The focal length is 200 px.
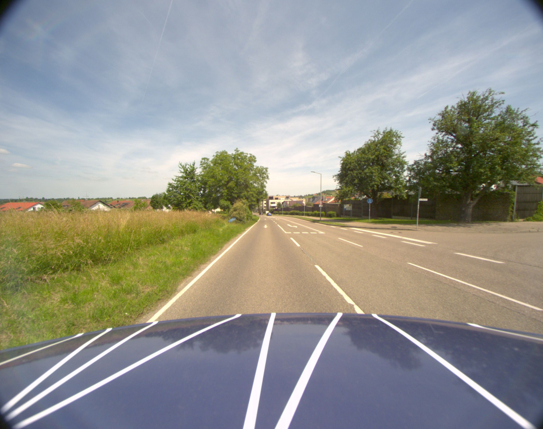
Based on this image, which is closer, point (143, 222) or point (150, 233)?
point (150, 233)

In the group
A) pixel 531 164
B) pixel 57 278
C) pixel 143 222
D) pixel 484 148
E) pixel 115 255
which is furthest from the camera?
pixel 484 148

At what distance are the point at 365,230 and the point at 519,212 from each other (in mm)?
13917

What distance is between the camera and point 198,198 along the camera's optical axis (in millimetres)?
30577

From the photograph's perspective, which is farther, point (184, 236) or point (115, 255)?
point (184, 236)

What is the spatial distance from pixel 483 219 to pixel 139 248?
27879 mm

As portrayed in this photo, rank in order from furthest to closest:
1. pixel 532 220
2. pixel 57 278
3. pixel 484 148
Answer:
1. pixel 532 220
2. pixel 484 148
3. pixel 57 278

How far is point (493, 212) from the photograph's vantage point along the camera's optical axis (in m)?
18.1

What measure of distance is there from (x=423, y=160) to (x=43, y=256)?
25.0 m

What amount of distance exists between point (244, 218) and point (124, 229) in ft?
56.2

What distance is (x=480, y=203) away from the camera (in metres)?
19.1

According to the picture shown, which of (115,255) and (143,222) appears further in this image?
(143,222)

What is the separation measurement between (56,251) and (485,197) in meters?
29.1

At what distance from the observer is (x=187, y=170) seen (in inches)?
1173

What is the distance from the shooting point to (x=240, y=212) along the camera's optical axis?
22859 millimetres

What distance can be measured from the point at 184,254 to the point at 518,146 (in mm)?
24464

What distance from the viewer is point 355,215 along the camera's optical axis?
36.2 m

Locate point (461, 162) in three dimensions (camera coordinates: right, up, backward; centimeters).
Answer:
(1674, 461, -1709)

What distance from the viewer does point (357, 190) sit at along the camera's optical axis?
26.4 meters

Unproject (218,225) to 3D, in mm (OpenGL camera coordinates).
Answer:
(-4454, -955, -16555)

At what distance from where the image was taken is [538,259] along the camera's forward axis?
693 centimetres

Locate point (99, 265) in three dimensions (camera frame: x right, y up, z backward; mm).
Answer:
(-4007, -1194, -4612)

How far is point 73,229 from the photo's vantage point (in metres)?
4.55
